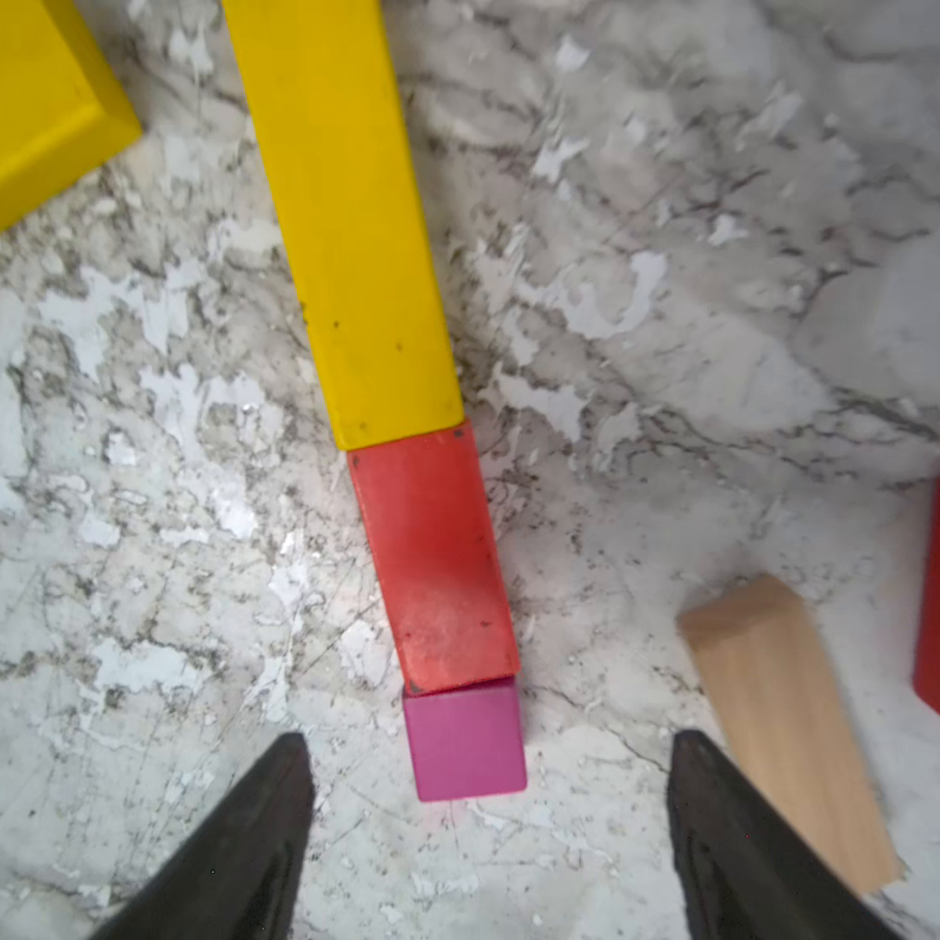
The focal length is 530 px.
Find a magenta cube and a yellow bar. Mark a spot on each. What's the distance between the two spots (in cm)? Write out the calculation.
Magenta cube: at (464, 732), depth ~ 13.5 cm
Yellow bar: at (312, 47), depth ~ 10.2 cm
Offset across the image ~ 14.3 cm
Depth offset = 13.5 - 10.2 = 3.3 cm
Straight-line distance = sqrt(offset across the image**2 + depth offset**2) = sqrt(14.3**2 + 3.3**2) = 14.7 cm
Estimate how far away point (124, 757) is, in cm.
15.4
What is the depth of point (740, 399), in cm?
13.3
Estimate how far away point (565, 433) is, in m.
0.134
